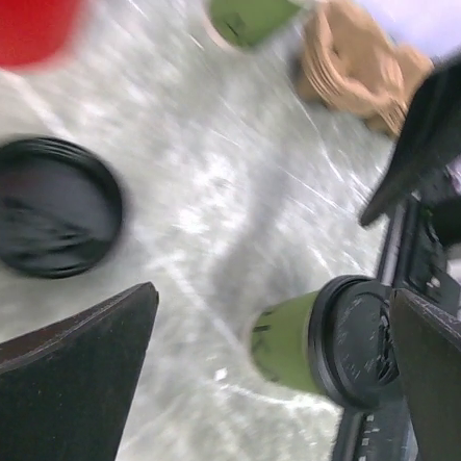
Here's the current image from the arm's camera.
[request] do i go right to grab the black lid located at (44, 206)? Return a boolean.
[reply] False
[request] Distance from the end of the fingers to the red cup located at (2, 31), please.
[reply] 9.3 inches away.
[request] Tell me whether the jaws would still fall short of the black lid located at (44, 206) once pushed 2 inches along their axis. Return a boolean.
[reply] True
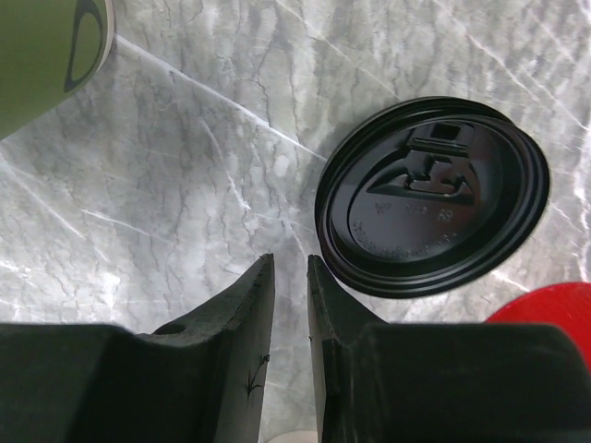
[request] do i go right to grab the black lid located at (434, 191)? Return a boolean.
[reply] True
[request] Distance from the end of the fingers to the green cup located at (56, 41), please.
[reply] 4.0 inches away.
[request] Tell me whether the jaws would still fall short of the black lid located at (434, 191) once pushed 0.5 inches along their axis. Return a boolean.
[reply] True
